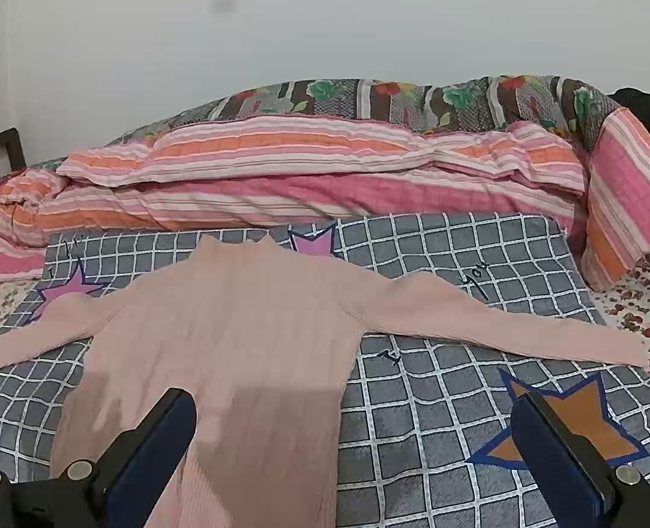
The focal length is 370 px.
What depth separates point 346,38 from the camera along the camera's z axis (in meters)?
0.741

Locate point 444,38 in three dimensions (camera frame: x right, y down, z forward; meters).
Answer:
(0.263, -0.530, 0.713)

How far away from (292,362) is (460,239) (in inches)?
13.19

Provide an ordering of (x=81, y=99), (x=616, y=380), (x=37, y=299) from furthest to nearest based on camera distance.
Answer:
1. (x=81, y=99)
2. (x=37, y=299)
3. (x=616, y=380)

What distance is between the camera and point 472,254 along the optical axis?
548 mm

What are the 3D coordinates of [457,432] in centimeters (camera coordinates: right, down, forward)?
(11.7, 15.0, 29.2)

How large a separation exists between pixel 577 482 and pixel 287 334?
396 mm

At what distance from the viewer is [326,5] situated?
2.328ft

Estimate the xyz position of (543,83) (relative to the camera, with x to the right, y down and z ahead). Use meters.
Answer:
(0.407, -0.356, 0.559)

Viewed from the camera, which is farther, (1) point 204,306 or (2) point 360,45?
(2) point 360,45

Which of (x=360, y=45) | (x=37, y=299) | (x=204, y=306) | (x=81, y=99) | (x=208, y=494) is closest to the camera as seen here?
(x=208, y=494)

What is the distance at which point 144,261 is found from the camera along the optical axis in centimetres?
61.3

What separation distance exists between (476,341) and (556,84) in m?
0.533

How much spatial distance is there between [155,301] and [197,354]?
15.6 cm

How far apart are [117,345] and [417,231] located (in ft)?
1.549

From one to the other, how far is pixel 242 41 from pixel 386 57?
13.77 inches

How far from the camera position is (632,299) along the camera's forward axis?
0.447 metres

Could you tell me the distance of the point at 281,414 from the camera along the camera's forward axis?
32.5cm

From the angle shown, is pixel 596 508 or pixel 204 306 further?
pixel 204 306

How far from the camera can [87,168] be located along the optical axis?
65.8cm

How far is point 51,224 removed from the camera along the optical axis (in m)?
0.678

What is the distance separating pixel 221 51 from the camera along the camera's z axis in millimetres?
792

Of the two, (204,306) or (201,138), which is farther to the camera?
(201,138)
